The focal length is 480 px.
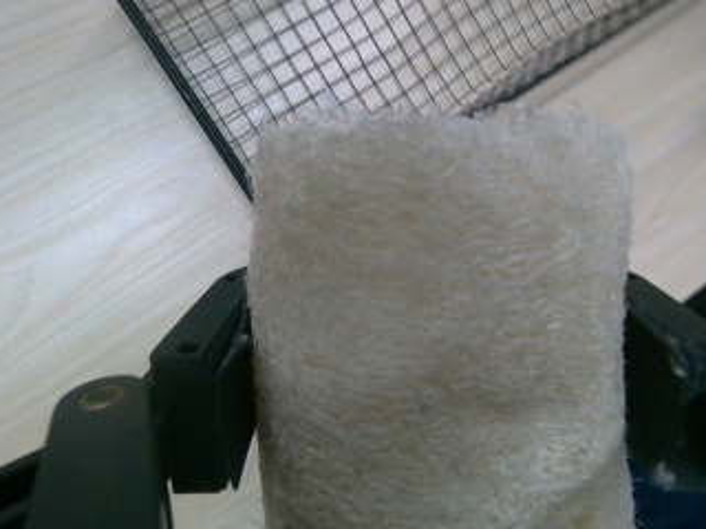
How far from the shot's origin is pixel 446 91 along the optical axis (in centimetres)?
29.5

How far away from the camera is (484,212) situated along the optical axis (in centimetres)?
6.0

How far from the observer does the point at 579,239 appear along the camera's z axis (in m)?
0.062

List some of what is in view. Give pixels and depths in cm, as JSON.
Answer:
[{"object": "roll", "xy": [440, 320], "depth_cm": 6.2}]

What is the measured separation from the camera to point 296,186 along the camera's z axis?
64 millimetres

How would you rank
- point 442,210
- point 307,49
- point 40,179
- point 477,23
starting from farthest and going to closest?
point 477,23 > point 307,49 > point 40,179 > point 442,210

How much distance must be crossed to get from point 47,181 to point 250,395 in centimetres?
23.3

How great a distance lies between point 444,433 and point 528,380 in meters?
0.013

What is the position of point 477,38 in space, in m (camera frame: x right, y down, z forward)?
(0.079, -0.142, 0.296)

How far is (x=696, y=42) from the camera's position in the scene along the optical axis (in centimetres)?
33.3

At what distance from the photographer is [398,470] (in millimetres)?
66

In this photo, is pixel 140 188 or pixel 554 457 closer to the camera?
pixel 554 457

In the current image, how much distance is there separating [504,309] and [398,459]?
25 mm

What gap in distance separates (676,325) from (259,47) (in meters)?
0.258

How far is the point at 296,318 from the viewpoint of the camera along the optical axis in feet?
0.223

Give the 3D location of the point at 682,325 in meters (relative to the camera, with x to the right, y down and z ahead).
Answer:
(0.052, 0.010, 0.072)

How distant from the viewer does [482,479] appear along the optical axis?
6.5cm

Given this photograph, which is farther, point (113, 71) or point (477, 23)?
point (477, 23)
